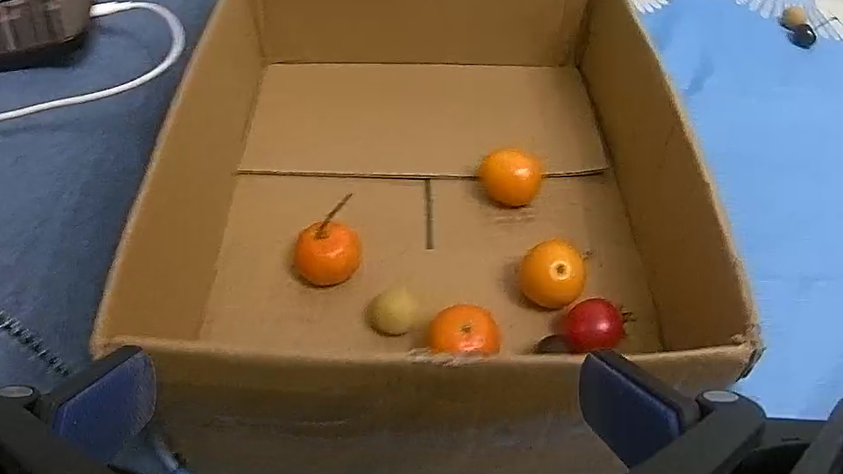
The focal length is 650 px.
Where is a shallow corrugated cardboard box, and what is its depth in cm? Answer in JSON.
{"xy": [367, 75], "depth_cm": 52.8}
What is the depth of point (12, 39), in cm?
34.4
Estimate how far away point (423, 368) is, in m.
0.239
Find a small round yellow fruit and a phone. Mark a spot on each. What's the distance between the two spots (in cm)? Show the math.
Small round yellow fruit: at (396, 312), depth ≈ 35.5 cm
Phone: at (39, 27), depth ≈ 35.1 cm
Gap across the image ≈ 27.2 cm
Depth gap = 35.5 − 35.1 = 0.4 cm
Straight-line distance = √(gap across the image² + depth gap²) = √(27.2² + 0.4²) = 27.2 cm
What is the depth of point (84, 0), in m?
0.368
